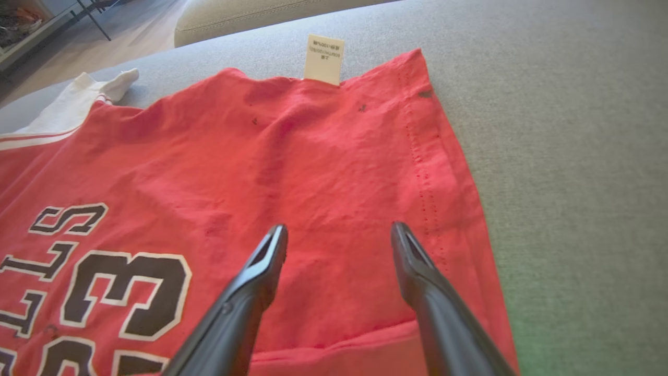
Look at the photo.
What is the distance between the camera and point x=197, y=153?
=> 16.6 centimetres
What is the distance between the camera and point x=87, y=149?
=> 18.6 centimetres
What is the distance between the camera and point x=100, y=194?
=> 16.4 centimetres
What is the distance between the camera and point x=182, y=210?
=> 13.9 centimetres
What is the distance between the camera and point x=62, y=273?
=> 13.8 centimetres
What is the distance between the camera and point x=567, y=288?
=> 10.3 centimetres
